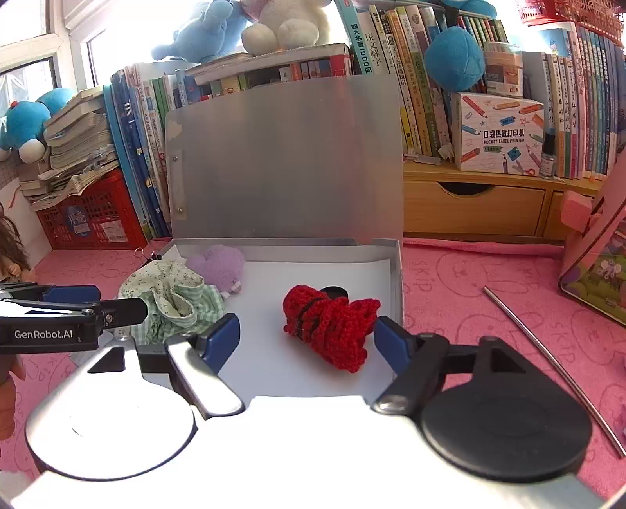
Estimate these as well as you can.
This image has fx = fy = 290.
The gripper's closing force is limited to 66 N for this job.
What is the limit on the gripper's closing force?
66 N
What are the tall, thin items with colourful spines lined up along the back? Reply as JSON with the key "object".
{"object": "books"}
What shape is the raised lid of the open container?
Rectangular
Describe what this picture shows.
A robot's gripper reaches toward an open grey box holding a red knitted item, a purple soft item and a crumpled green cloth, on a pink-covered desk with books and plush toys behind.
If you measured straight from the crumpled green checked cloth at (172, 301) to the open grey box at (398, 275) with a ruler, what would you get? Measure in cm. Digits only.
21.4
